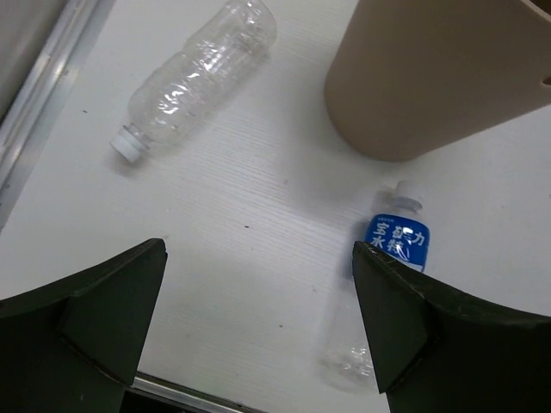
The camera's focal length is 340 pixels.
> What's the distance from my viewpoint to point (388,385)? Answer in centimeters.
10.4 cm
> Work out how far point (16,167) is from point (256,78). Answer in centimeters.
28.1 cm
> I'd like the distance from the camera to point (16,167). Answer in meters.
0.360 m
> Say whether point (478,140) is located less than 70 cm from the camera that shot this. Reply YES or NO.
YES
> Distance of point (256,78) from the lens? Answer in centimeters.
39.1 cm
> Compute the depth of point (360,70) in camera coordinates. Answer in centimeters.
28.6 cm
